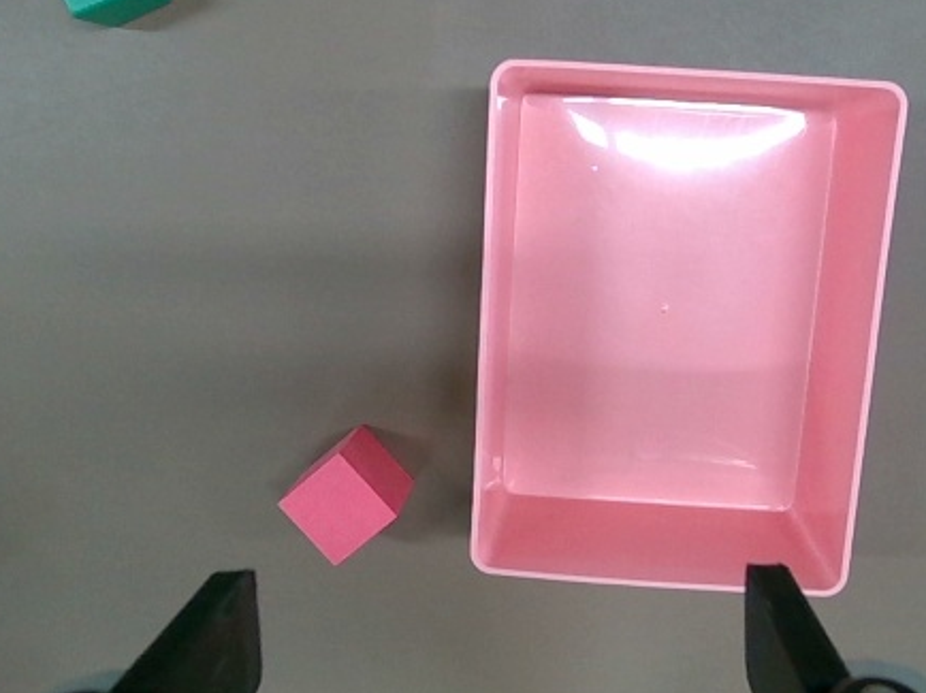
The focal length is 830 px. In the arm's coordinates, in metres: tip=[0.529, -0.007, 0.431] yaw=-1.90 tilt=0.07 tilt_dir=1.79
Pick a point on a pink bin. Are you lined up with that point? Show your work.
Pink bin: at (683, 267)
Going straight down, the gripper lands at: (571, 272)
Offset right in the image ≈ 0.079 m
Offset up in the image ≈ 0.003 m
Image right, in the arm's axes = (cos(yaw), sin(yaw)) = (cos(-1.90), sin(-1.90)) = (-0.323, -0.946)
Image up, in the arm's axes = (-sin(yaw), cos(yaw)) = (0.946, -0.323)
Move = offset right * image right + offset up * image up = 0.079 * (-0.323, -0.946) + 0.003 * (0.946, -0.323) = (-0.023, -0.076) m
Target = tip + move = (0.529, -0.007) + (-0.023, -0.076) = (0.506, -0.083) m
Distance to move = sqrt((-0.023)^2 + (-0.076)^2) = 0.079 m
Lined up (within 0.02 m)? 0.079 >= 0.02, so no
